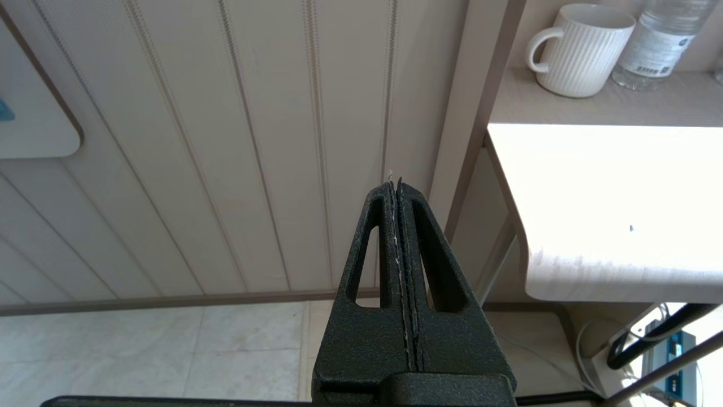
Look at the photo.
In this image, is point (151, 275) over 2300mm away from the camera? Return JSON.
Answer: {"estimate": false}
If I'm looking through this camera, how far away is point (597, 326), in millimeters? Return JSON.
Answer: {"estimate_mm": 982}
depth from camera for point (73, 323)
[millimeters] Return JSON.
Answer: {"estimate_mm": 1119}
